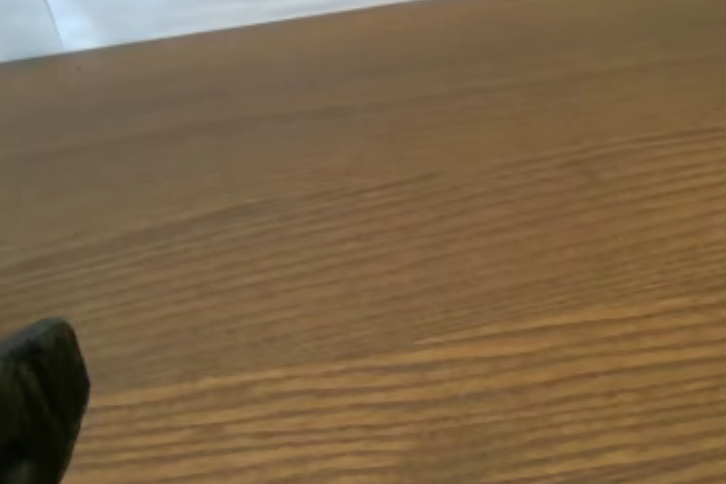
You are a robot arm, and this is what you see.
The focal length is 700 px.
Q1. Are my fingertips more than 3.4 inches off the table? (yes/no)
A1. Yes.

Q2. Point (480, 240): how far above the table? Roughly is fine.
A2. Approximately 0 inches.

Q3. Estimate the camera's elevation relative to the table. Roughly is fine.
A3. Approximately 10 inches.

